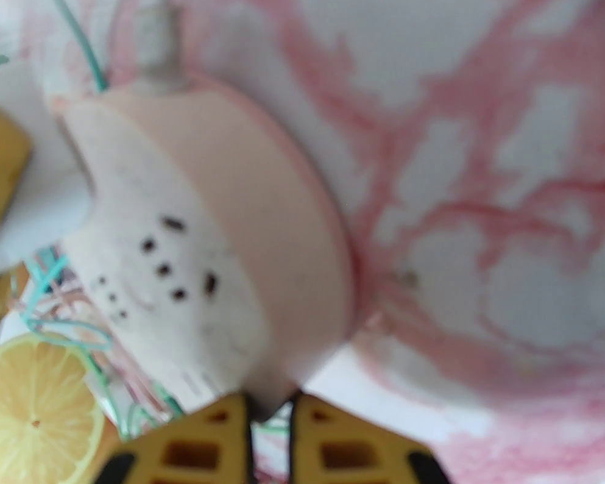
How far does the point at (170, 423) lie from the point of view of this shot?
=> Around 7.3 cm.
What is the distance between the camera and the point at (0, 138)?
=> Around 6.3 cm.
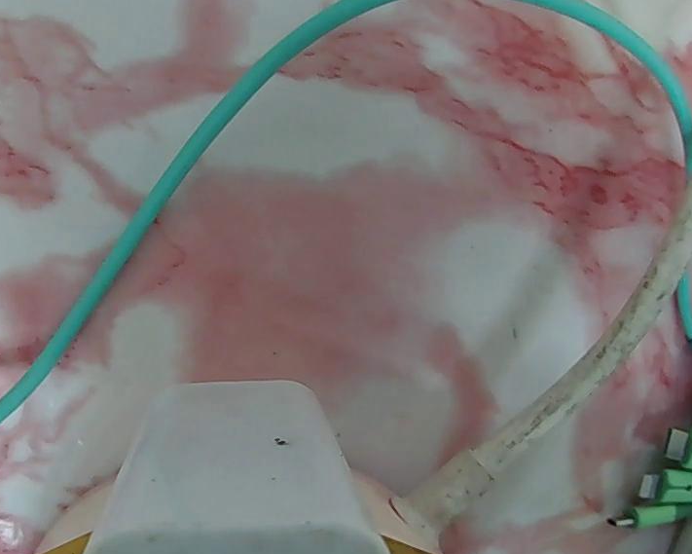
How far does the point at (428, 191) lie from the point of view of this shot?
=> Around 13.3 cm.
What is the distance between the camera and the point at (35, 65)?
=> Around 11.1 cm.
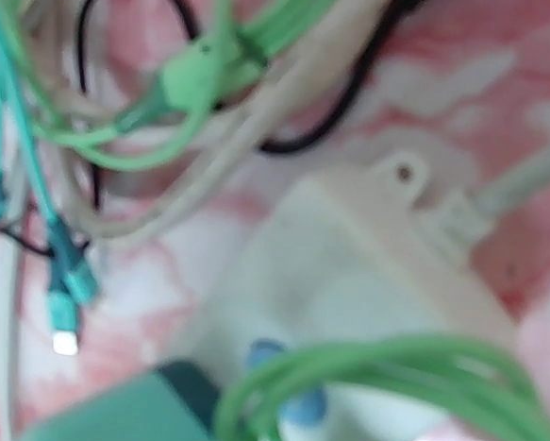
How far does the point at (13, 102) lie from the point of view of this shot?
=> Around 15.3 cm.
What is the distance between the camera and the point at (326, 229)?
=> Around 11.2 cm.
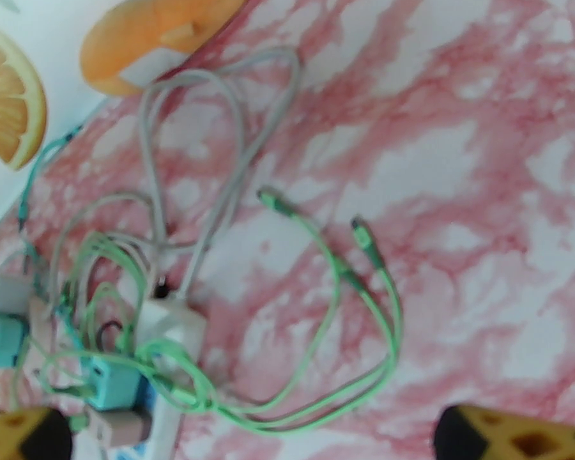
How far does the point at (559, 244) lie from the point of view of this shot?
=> Around 21.1 cm.
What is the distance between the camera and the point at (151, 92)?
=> Around 42.2 cm.
